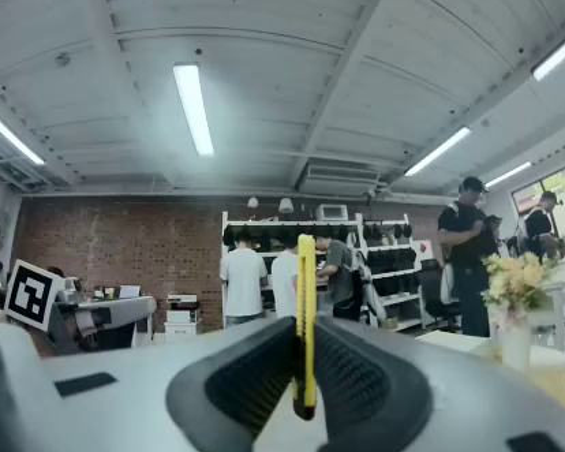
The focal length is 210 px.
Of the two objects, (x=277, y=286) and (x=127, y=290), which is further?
(x=127, y=290)

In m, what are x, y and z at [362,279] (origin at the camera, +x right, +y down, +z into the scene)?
(0.827, 0.569, 2.012)

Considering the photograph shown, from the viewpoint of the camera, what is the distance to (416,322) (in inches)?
112.76

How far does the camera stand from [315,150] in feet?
9.914

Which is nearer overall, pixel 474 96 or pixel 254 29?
pixel 254 29

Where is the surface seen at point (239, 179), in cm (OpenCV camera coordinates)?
(-82.0, -86.8, 380.0)

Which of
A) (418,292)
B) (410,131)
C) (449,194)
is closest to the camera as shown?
(410,131)

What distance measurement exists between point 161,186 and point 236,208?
55.61 inches

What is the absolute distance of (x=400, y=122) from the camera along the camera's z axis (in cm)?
231.8

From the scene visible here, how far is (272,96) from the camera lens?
203.6cm

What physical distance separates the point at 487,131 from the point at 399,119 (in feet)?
5.962

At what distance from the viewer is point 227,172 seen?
3556 millimetres

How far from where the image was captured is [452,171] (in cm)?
351.0

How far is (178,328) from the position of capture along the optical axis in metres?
2.441

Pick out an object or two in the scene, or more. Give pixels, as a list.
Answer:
- thin yellow utility knife [306,316]

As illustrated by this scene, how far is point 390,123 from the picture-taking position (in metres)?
2.363

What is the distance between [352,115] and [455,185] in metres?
3.640

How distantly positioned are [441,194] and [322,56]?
4.609 meters
